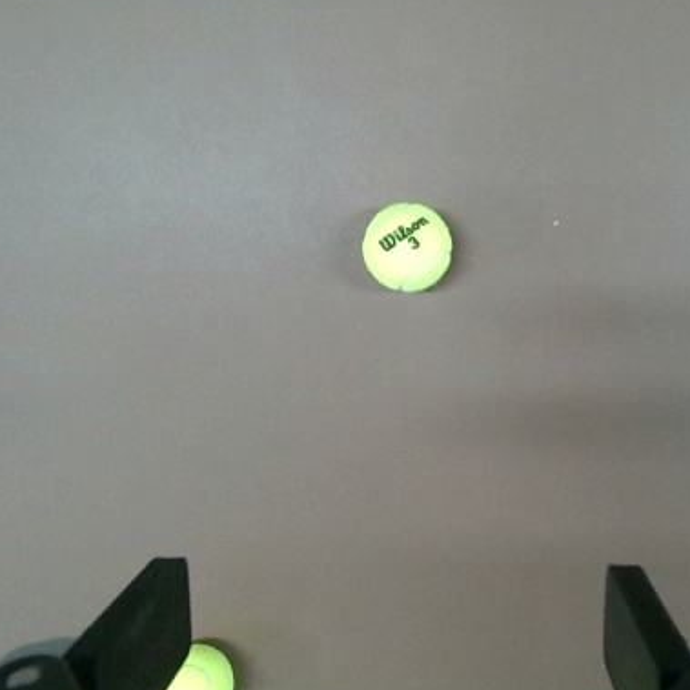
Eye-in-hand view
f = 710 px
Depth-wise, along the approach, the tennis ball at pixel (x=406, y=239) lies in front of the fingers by 0.37 meters.
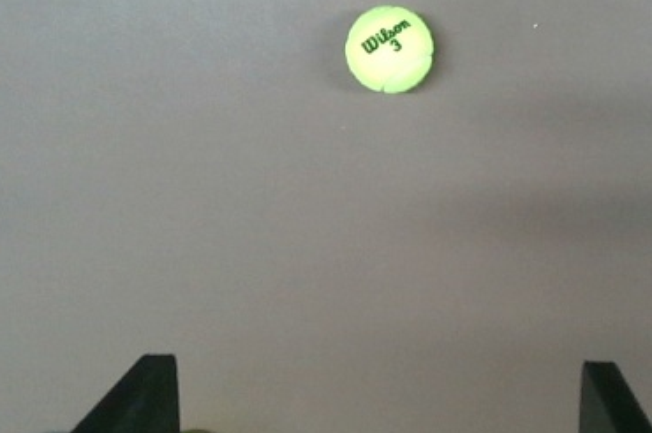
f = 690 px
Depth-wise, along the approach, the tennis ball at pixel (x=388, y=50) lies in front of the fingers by 0.36 meters.
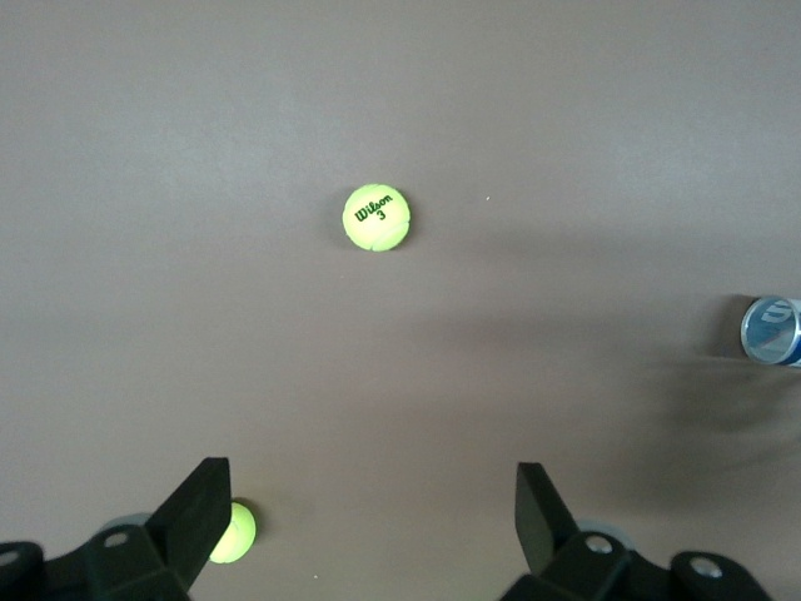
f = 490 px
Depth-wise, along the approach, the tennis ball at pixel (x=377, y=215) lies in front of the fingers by 0.33 meters.
